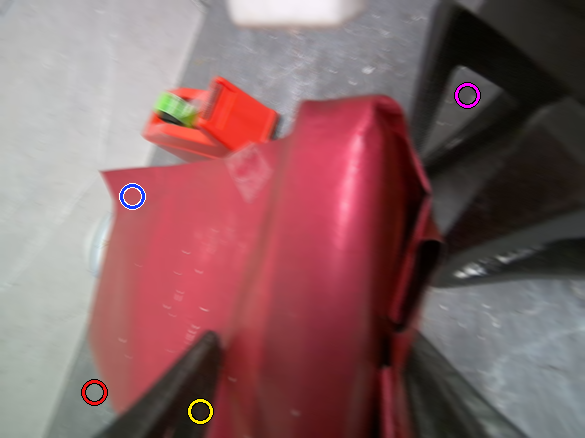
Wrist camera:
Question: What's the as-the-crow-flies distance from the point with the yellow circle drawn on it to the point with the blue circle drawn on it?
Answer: roughly 15.8 cm

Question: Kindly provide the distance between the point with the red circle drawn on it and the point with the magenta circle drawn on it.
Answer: roughly 48.2 cm

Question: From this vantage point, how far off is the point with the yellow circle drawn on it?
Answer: roughly 8.7 cm

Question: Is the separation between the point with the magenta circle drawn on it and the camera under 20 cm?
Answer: yes

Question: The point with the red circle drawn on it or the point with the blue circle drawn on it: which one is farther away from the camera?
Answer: the point with the red circle drawn on it

